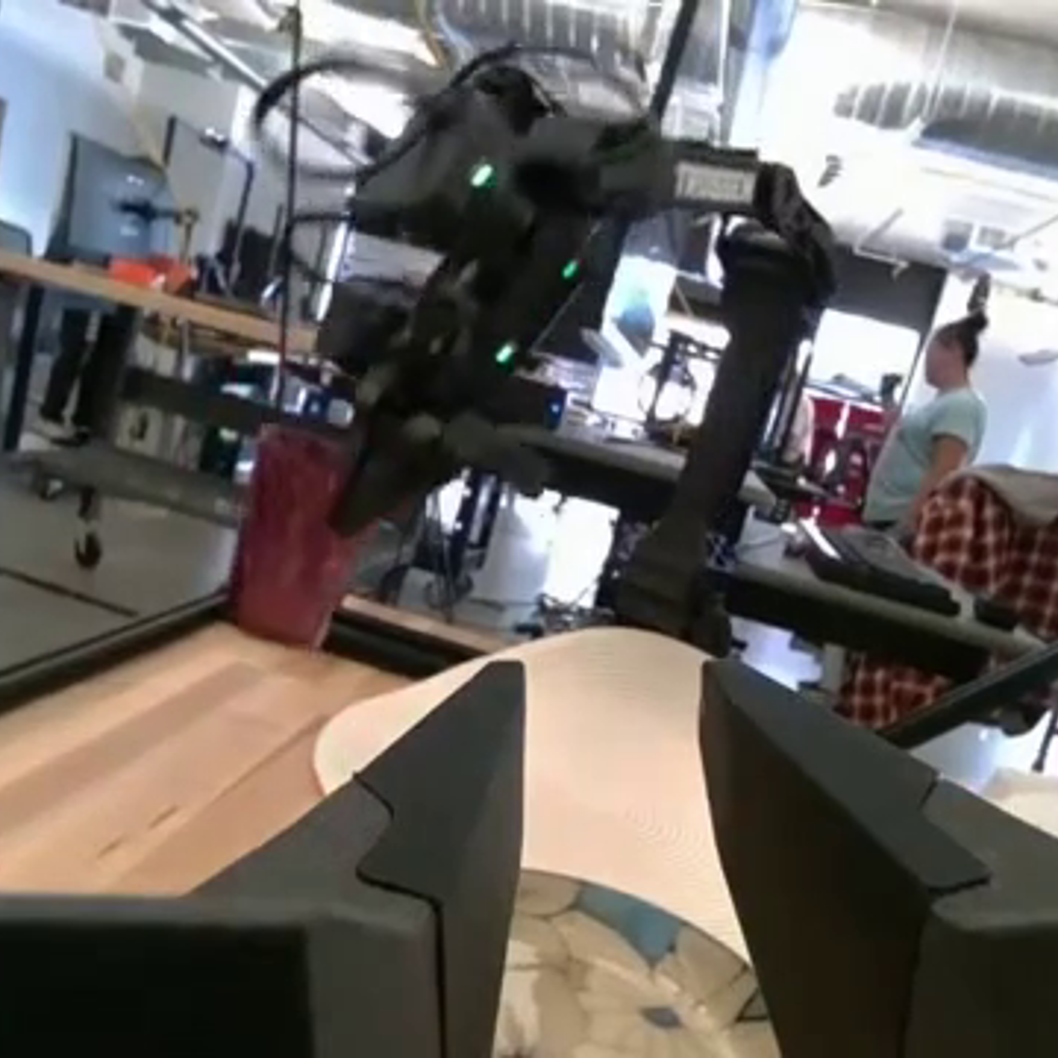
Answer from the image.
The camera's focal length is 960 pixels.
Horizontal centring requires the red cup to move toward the right.
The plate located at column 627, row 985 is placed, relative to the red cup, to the right in this shot.
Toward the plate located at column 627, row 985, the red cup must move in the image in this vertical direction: down.
